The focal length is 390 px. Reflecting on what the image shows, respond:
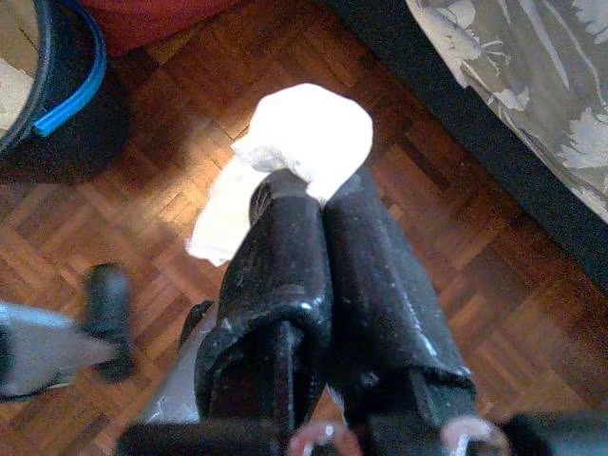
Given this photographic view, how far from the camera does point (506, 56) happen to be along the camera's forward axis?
0.392m

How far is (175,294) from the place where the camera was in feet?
2.231

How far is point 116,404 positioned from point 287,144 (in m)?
0.773

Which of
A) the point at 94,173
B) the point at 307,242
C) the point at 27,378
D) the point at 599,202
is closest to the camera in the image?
the point at 307,242

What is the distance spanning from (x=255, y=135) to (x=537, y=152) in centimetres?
49.1

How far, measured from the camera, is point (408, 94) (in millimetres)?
664

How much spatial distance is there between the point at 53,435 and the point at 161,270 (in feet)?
1.182

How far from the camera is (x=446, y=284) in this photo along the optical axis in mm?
706

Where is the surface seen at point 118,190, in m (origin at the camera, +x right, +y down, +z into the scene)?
(-0.319, -0.069, 0.663)

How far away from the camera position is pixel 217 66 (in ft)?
2.123

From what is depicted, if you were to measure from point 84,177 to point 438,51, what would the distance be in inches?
21.69

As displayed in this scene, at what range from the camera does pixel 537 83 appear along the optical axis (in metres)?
0.386

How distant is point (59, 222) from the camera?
2.200ft

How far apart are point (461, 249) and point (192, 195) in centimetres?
49.3

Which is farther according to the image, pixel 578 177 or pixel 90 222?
pixel 90 222

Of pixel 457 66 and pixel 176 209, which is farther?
pixel 176 209

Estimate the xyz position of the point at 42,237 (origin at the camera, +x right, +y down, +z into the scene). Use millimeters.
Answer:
(-456, 13, 671)

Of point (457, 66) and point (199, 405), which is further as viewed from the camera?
point (457, 66)

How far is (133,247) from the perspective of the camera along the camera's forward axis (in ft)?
2.215

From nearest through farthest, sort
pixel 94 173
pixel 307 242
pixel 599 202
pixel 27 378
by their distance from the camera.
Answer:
1. pixel 307 242
2. pixel 27 378
3. pixel 599 202
4. pixel 94 173

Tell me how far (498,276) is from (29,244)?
2.775 feet

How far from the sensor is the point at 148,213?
2.193 feet

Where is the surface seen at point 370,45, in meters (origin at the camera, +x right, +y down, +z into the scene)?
(0.111, -0.300, 0.614)
